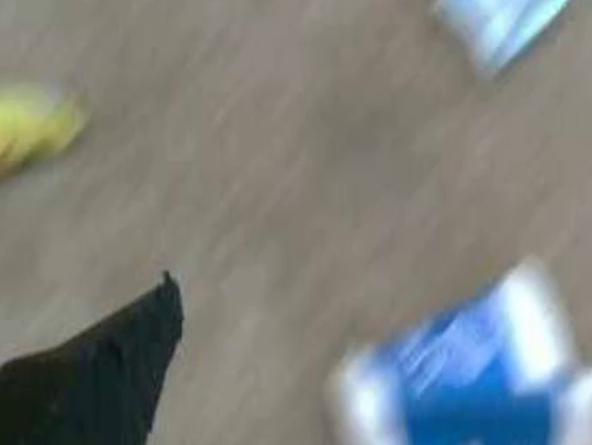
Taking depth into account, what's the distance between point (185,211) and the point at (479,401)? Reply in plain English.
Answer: They're about 193 mm apart.
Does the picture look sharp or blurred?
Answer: Blurred
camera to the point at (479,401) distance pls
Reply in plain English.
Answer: Looks like 305 mm.
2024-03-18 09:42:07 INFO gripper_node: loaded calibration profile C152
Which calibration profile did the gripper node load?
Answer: The gripper node loaded calibration profile C152.
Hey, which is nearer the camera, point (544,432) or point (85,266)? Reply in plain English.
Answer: Should be point (544,432).
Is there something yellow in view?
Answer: Yes, at the left edge
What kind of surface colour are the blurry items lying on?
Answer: On a brownish-grey surface
